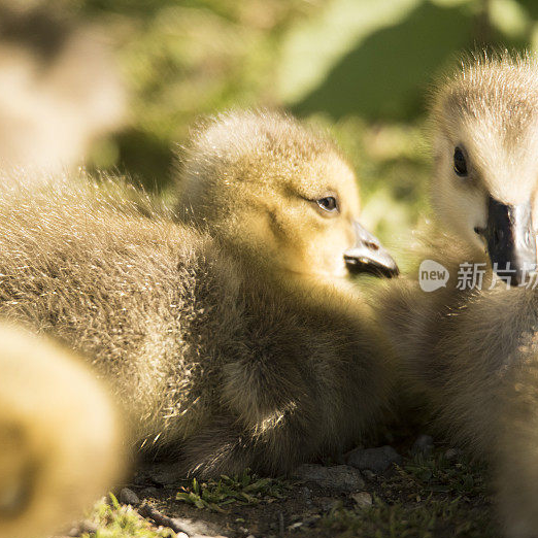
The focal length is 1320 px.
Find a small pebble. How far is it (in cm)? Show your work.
Location: (331, 476)
Edges: (293, 471), (363, 481)
Apparent size = √((363 - 293)² + (481 - 471)²) = 71 px
Physical size ≈ 1.9 cm
Distance from the camera = focal length × physical size / apparent size = 1320 × 1.9 / 71 = 35.3 cm
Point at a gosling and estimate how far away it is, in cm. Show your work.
Location: (490, 235)
Edges: (465, 442), (527, 59)
Apparent size = √((527 - 465)² + (442 - 59)²) = 388 px
Physical size ≈ 10.4 cm
Distance from the camera = focal length × physical size / apparent size = 1320 × 10.4 / 388 = 35.4 cm
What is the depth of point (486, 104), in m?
0.357
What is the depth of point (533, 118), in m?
0.351
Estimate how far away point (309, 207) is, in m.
0.382
